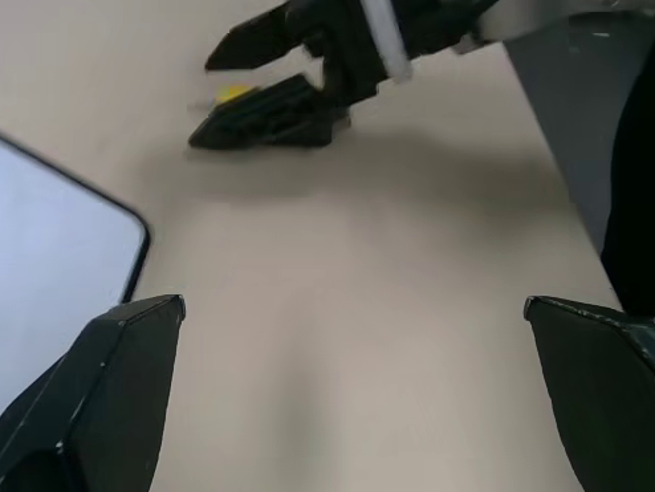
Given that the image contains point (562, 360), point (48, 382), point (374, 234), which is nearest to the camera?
point (48, 382)

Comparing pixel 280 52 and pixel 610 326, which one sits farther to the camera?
pixel 280 52

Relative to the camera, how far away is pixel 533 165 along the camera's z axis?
1.062 ft

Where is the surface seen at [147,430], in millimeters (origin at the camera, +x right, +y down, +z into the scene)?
(-28, 29, 79)

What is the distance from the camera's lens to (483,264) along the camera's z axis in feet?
0.881

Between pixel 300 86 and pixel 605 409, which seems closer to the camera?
pixel 605 409

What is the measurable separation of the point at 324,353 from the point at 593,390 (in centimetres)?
15.7

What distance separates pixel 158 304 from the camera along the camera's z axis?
0.092 metres

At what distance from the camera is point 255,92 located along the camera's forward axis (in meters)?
0.292

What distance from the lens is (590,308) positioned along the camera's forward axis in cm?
8.9

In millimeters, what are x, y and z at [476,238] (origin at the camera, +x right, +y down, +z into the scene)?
(79, -4, 279)

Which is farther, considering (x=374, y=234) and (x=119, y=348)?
(x=374, y=234)

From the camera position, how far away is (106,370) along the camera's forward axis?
0.215ft

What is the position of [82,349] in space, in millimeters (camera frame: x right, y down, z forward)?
(-33, 14, 70)

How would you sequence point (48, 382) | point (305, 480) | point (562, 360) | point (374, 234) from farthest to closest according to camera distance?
point (374, 234) > point (305, 480) > point (562, 360) > point (48, 382)

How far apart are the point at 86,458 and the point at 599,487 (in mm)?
73

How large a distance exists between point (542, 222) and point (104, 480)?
11.03 inches

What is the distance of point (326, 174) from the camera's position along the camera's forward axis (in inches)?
12.01

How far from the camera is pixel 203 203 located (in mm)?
287

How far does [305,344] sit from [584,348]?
0.520 ft

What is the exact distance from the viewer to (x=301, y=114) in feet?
0.938

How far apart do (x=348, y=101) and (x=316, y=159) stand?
0.047 metres

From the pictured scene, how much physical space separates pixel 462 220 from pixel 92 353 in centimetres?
24.3
